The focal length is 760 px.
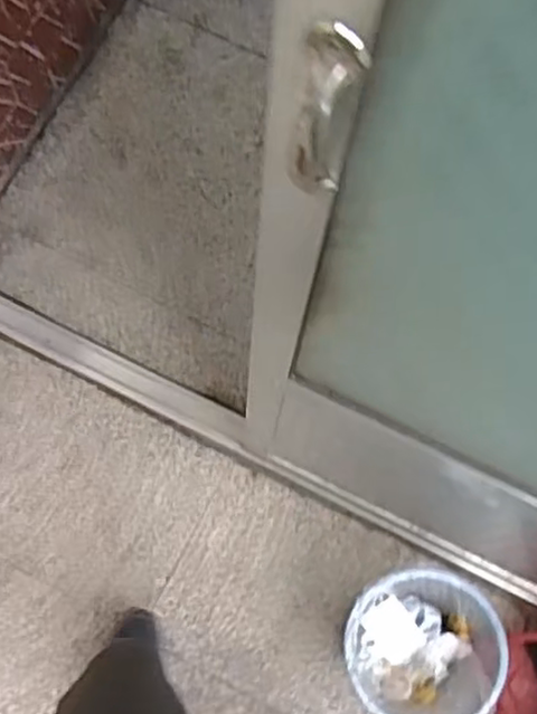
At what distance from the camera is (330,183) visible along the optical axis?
49.8 cm

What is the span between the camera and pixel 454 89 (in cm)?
41.3

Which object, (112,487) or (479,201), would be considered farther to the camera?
(112,487)

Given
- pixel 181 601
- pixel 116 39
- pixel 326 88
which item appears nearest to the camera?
pixel 326 88

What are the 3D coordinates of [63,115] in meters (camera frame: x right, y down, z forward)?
(-0.447, -0.513, 1.695)

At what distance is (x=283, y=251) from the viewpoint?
623 millimetres

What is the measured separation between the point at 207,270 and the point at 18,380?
448 mm

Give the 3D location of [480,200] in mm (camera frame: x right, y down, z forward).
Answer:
(127, -92, 493)

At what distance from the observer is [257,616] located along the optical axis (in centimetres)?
138.8

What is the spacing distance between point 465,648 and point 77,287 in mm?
1016

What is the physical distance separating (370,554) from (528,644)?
1.064ft

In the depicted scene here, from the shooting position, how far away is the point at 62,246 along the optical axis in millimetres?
1607

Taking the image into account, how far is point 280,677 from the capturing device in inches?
53.49

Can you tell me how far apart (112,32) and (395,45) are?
5.138 ft

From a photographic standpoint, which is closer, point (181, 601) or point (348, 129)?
point (348, 129)

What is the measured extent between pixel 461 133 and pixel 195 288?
1.188 meters

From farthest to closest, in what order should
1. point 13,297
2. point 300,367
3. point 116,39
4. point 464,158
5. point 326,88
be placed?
point 116,39, point 13,297, point 300,367, point 464,158, point 326,88

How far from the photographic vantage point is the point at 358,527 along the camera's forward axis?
1450 millimetres

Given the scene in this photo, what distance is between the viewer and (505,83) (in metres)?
0.396

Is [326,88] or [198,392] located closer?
[326,88]

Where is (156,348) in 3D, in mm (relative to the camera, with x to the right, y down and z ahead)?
(-229, -14, 1540)

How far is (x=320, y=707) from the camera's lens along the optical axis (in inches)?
53.02

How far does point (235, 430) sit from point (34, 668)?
1.938 ft
